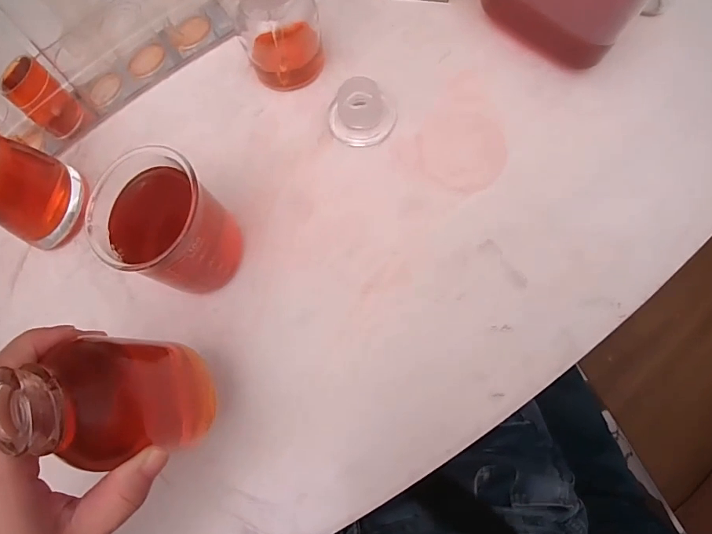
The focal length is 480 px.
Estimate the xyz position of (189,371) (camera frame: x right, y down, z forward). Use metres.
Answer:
(-0.076, 0.047, 0.206)

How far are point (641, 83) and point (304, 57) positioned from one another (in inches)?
8.59

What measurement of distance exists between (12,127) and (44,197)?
0.060 meters

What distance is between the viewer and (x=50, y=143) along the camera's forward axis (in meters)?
0.281

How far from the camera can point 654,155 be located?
249 millimetres

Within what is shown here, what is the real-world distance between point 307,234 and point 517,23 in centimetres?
17.7

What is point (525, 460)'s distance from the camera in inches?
14.61

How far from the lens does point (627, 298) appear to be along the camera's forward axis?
0.765ft

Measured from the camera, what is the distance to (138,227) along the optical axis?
227 mm

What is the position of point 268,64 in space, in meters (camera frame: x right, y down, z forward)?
(-0.052, -0.118, 0.262)

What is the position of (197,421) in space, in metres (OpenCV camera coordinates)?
(-0.073, 0.070, 0.204)

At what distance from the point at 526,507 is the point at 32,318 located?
38.6 cm

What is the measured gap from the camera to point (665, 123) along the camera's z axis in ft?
0.833

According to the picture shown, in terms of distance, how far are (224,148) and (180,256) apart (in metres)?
0.104

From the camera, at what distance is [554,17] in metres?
0.230

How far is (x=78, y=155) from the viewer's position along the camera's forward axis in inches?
10.94

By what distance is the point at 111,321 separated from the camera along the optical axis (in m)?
0.253
